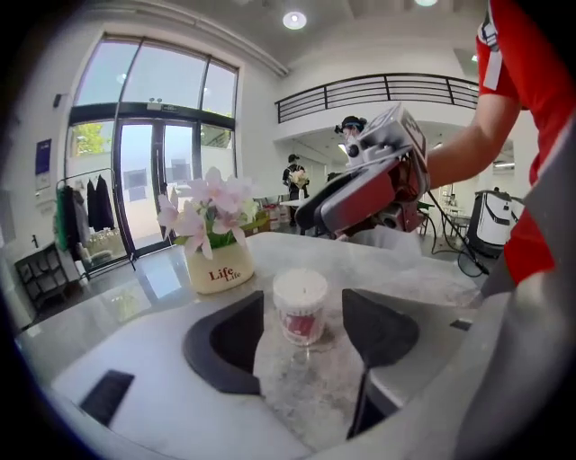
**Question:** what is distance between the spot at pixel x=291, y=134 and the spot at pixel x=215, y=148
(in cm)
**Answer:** approximately 180 centimetres

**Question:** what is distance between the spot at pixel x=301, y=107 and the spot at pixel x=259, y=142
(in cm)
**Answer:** approximately 139 centimetres

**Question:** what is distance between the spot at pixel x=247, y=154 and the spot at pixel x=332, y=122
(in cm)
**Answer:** approximately 195 centimetres

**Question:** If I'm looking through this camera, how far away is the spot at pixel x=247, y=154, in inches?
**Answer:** approximately 107 inches

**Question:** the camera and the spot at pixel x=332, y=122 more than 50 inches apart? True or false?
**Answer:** true

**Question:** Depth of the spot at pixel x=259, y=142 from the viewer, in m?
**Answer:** approximately 2.88 metres

